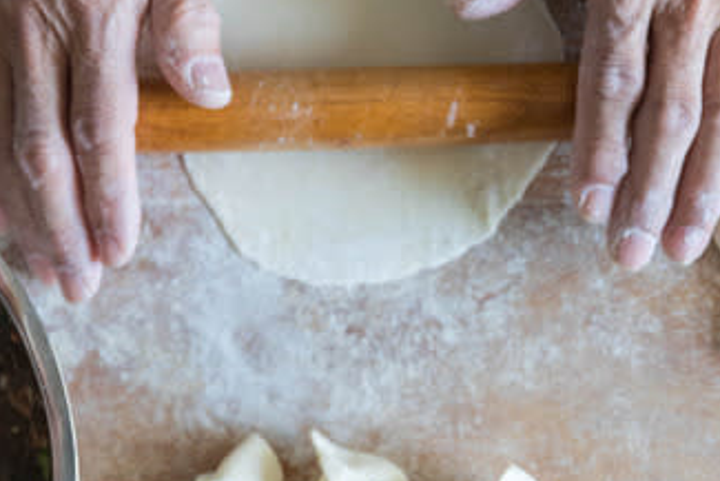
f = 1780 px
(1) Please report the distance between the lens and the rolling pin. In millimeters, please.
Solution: 617
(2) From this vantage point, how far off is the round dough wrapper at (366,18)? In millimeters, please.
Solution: 650
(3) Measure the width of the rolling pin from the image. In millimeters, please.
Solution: 26
